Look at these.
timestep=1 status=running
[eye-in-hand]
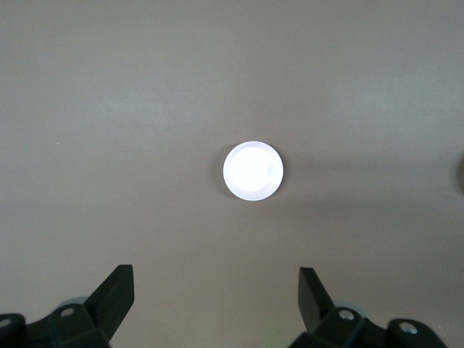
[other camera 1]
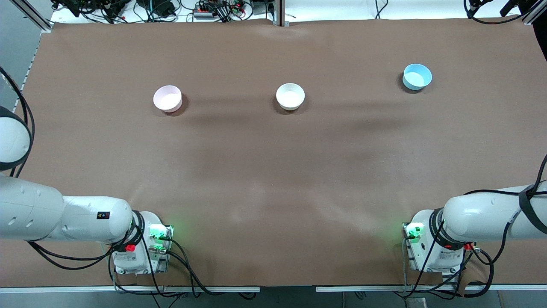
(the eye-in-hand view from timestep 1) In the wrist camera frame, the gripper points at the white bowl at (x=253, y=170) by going up.
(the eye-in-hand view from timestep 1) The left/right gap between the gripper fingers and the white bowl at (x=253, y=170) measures 50 mm to the right.
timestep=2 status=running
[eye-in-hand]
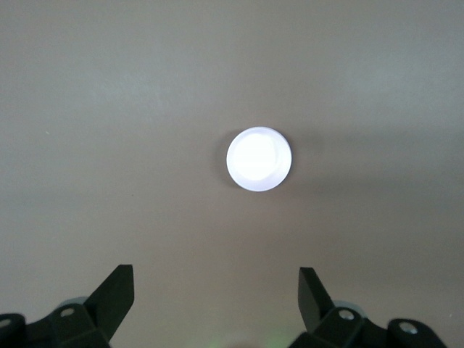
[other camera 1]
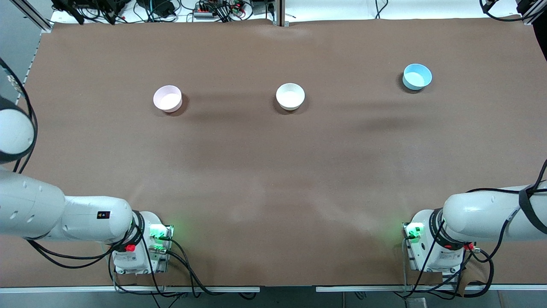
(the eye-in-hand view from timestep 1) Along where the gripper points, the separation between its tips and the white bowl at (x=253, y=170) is 441 mm.
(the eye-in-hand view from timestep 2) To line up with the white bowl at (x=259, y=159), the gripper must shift right.
